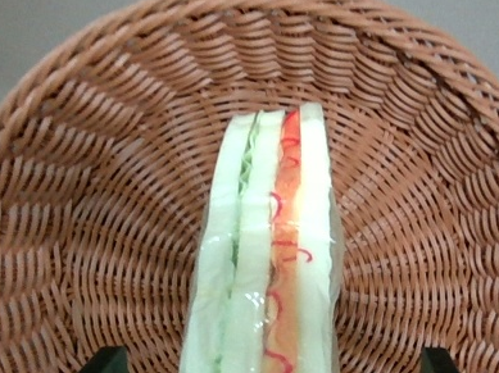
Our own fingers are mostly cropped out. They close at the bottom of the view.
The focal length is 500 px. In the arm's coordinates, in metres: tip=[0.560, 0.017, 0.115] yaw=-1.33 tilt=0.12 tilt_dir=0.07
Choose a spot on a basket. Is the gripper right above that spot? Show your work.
Basket: at (71, 231)
Spot straight below the gripper: (278, 355)
Gap right in the picture ≈ -0.116 m
Gap up in the picture ≈ 0.031 m
Picture right, in the arm's axes = (cos(yaw), sin(yaw)) = (cos(-1.33), sin(-1.33)) = (0.238, -0.971)
Picture up, in the arm's axes = (-sin(yaw), cos(yaw)) = (0.971, 0.238)
Move = gap right * picture right + gap up * picture up = -0.116 * (0.238, -0.971) + 0.031 * (0.971, 0.238) = (0.002, 0.120) m
New position = tip + move = (0.560, 0.017) + (0.002, 0.120) = (0.562, 0.137) m
Length of the move = sqrt(0.002^2 + 0.120^2) = 0.120 m
Lined up (within 0.02 m)? 0.120 >= 0.02, so no
